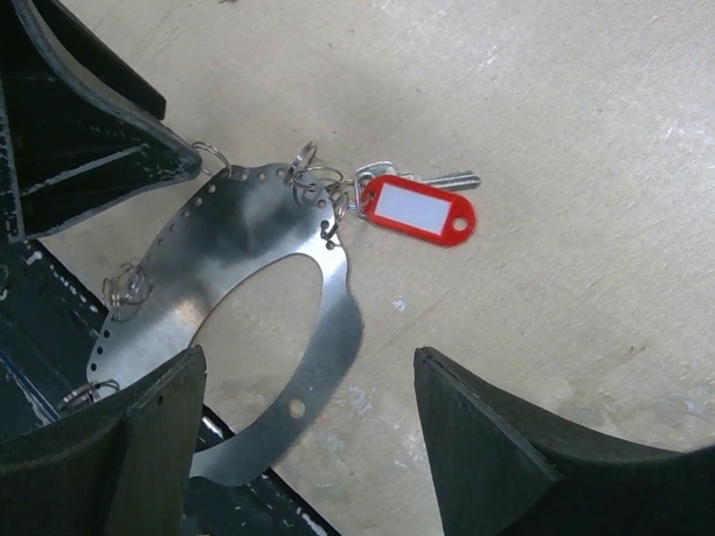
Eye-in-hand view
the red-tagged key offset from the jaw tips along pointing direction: 0.090 m.
